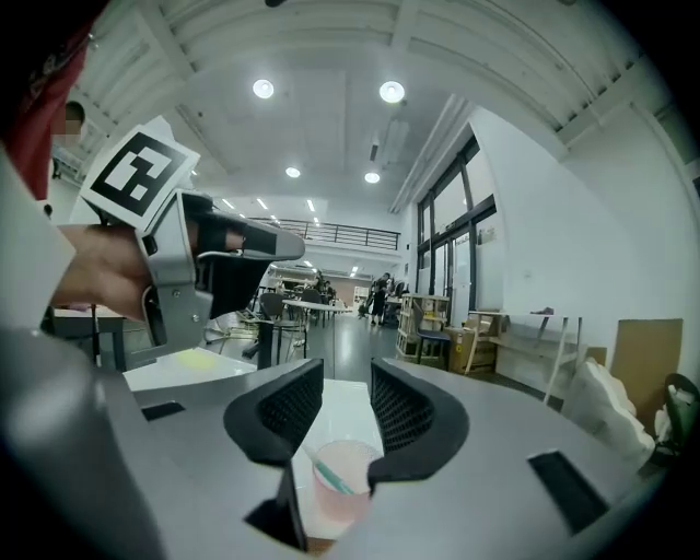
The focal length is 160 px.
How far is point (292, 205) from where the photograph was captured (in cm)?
601.1

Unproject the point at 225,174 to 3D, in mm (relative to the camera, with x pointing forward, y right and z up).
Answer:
(4999, -4877, 4093)

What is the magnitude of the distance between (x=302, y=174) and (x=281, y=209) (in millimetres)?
1661

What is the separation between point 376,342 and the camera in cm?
273.4

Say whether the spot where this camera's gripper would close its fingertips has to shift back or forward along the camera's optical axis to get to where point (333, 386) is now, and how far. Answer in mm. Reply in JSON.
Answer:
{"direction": "forward", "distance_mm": 290}

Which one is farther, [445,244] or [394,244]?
[394,244]

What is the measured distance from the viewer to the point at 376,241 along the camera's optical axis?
5.82 m

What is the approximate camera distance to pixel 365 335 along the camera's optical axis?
10.251 ft

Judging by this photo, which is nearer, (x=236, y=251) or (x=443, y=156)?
(x=236, y=251)

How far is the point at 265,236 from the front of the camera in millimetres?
126

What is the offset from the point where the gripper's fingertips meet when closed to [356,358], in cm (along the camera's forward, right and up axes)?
(191.5, 9.2, -98.9)

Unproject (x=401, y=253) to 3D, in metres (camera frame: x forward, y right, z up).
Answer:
(5.484, 1.797, 0.849)

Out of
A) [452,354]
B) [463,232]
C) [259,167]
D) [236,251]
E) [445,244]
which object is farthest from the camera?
[259,167]

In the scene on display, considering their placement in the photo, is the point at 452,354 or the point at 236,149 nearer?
the point at 452,354

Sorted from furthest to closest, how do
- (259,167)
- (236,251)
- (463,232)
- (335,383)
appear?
(259,167) → (463,232) → (335,383) → (236,251)

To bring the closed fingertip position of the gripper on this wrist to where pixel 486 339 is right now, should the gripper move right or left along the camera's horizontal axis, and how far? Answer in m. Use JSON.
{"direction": "right", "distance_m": 1.526}

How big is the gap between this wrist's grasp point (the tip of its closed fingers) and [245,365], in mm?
469

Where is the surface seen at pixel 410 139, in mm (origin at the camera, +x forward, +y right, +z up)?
(3360, 1566, 3545)

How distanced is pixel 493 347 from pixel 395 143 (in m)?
4.85

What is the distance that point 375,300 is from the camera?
448.9 cm

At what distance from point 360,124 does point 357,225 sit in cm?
327.1

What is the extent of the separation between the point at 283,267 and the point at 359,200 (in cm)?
385.7

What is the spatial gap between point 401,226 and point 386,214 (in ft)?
2.55

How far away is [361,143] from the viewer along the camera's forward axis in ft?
12.73

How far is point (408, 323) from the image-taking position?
2.14m

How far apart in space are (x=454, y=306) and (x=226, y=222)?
3.76 m

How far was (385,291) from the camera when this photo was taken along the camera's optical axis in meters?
4.47
